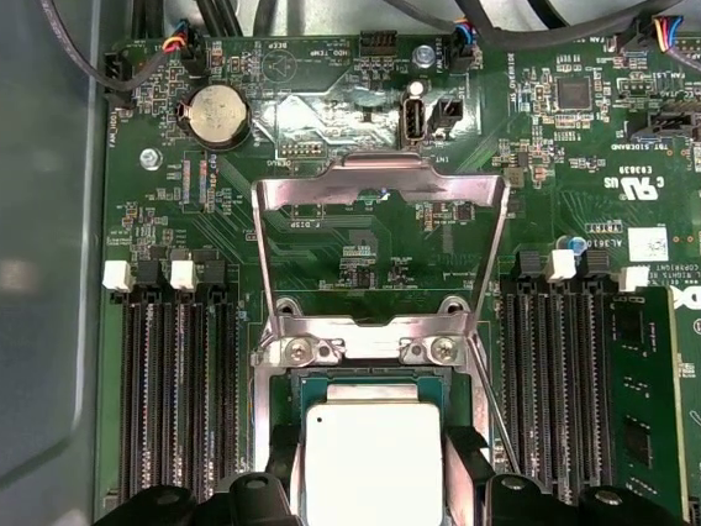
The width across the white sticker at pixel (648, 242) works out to 1.3 centimeters.
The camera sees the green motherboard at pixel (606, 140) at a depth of 16.7 centimeters.
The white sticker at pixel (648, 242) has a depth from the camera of 16.3 centimeters.
